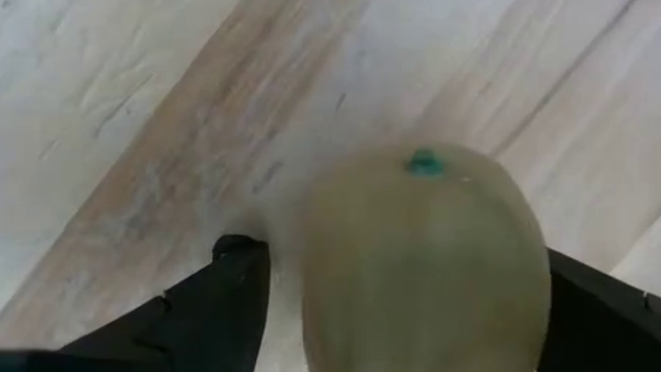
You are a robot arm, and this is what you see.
lens-to-tan-green oval fruit at x=428, y=287 distance: 74 mm.
camera depth of the point at x=457, y=146: 111 mm.
the point at x=300, y=178 distance from the tan-green oval fruit at x=428, y=287: 41 mm.
the point at x=300, y=178 vs the point at x=603, y=371 farther: The point at x=300, y=178.
